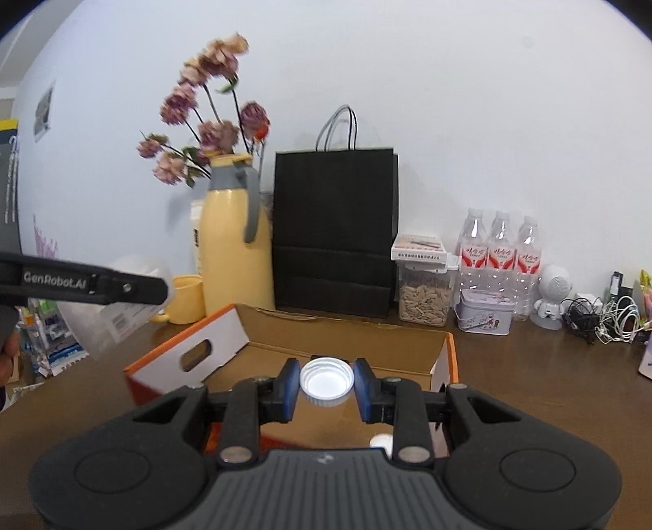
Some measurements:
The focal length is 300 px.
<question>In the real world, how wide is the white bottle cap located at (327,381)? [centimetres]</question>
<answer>2.2 centimetres.</answer>
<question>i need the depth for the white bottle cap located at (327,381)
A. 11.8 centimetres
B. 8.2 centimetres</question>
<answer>A</answer>
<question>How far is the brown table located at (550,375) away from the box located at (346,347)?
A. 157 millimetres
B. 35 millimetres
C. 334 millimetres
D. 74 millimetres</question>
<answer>C</answer>
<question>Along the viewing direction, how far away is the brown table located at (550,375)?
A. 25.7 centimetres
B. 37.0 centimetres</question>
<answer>B</answer>
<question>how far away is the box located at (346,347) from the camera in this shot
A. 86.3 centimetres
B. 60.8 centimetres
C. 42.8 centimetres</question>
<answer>C</answer>
